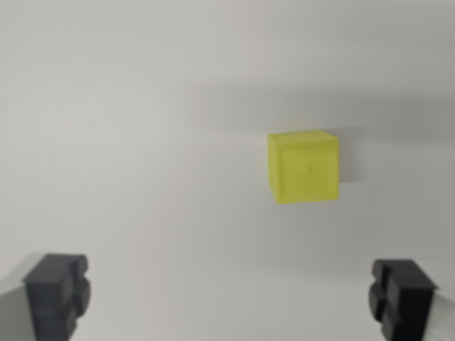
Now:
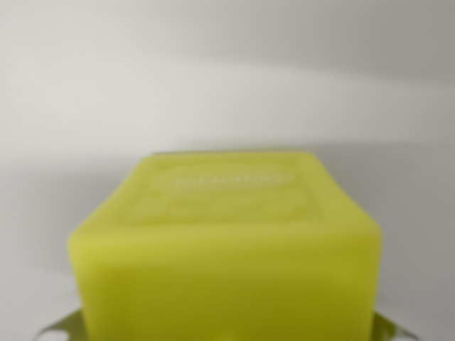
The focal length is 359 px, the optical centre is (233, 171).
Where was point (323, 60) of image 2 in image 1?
[324, 97]
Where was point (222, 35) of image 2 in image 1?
[292, 91]
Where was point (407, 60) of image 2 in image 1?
[350, 96]
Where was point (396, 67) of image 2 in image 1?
[347, 98]
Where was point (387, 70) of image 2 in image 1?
[344, 99]
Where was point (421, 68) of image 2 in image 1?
[355, 98]
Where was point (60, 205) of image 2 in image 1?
[236, 150]
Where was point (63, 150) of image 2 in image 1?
[239, 131]
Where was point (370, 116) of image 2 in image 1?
[340, 114]
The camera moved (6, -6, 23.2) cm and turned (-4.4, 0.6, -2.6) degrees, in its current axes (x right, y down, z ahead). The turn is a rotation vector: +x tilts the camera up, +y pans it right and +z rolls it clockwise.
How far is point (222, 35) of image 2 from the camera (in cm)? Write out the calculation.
In image 1: (292, 91)
Lens distortion: small
With the camera's turn undone = (292, 91) rotated by (4.4, -0.6, 2.6) degrees = (294, 64)
Disparity in x = 294 - 222 = 72 px
Pixels from centre = 294 - 233 = 61 px
Depth = (focal length × move right - pixels from centre × move ahead) / disparity = (359 × 6 - 61 × 23.2) / 72 = (2154 - 1415.2) / 72 = 738.8 / 72 = 10.3 cm
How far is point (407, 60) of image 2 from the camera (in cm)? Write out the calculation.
In image 1: (350, 96)
Lens distortion: small
With the camera's turn undone = (350, 96) rotated by (4.4, -0.6, 2.6) degrees = (352, 72)
Disparity in x = 352 - 407 = -55 px
Pixels from centre = 352 - 233 = 119 px
Depth = (focal length × move right - pixels from centre × move ahead) / disparity = (359 × 6 - 119 × 23.2) / (-55) = (2154 - 2760.8) / (-55) = -606.8 / (-55) = 11.0 cm
